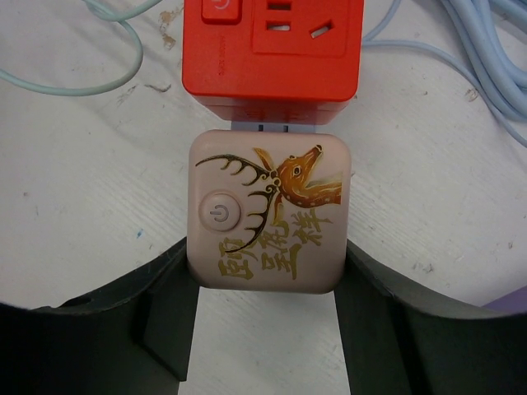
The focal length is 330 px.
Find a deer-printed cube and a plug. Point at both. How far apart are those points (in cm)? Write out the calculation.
Deer-printed cube: pixel (269, 192), depth ≈ 10.8 cm
Plug: pixel (266, 61), depth ≈ 10.3 cm
Difference across the image ≈ 4.2 cm
Depth difference = 10.8 - 10.3 = 0.5 cm
Distance = √(difference across the image² + depth difference²) = √(4.2² + 0.5²) = 4.2 cm
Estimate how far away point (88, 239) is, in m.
0.203
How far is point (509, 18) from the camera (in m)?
0.179
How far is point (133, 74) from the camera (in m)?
0.193
